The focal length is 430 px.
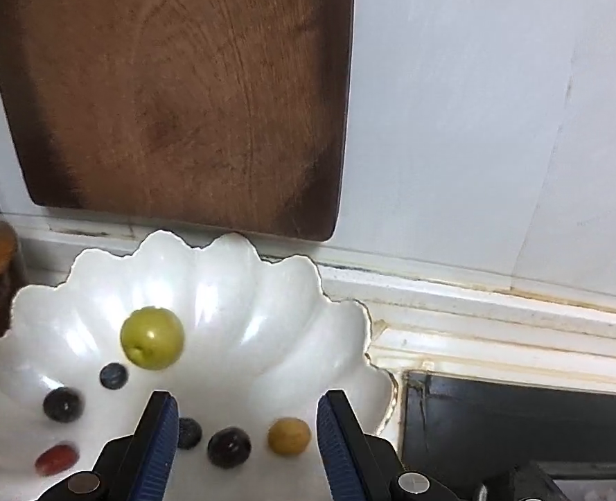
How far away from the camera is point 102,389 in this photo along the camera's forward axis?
0.925 ft

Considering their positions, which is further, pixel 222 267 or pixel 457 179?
pixel 222 267

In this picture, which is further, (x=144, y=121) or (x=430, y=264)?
(x=430, y=264)

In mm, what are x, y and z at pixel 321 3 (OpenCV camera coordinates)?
(11, -133, 203)

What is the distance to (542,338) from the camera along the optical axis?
341 millimetres

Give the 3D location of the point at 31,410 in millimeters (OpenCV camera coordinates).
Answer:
(-196, 114, 244)

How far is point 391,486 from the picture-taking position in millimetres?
74

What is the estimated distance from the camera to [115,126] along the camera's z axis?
0.878 feet

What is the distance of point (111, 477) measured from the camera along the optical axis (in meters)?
0.072

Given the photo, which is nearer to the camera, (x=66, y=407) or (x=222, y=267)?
(x=66, y=407)

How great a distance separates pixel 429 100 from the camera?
257 mm

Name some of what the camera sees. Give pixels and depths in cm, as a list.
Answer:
- white scalloped plate [262, 296]: 33.1 cm
- green round fruit [152, 337]: 28.0 cm
- dark grape [63, 405]: 24.8 cm
- red fruit [55, 460]: 21.7 cm
- brown cutting board [165, 19]: 21.8 cm
- blueberry [113, 377]: 27.9 cm

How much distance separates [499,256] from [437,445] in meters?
0.152

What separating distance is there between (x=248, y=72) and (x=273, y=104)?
0.079ft

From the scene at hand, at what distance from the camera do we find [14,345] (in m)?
0.255

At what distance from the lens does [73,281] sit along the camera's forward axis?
0.301m

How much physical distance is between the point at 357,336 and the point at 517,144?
17.1cm

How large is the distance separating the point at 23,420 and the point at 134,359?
9.7 cm
